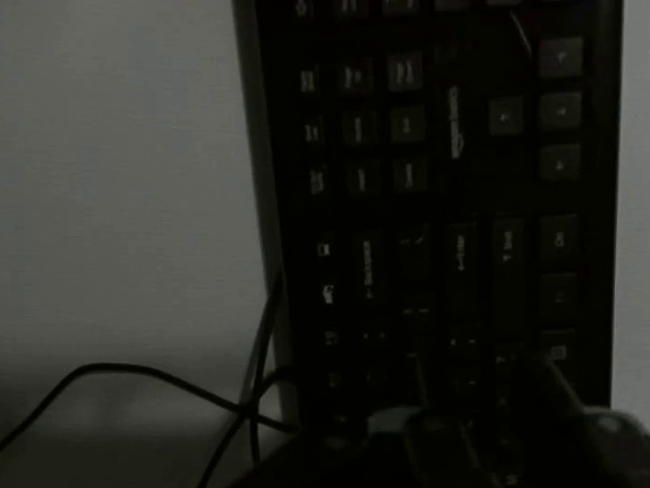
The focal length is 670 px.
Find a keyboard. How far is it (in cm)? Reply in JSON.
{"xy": [432, 100], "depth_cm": 26.2}
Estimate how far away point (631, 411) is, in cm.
30.8
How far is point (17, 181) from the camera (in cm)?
32.2
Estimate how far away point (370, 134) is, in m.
0.266
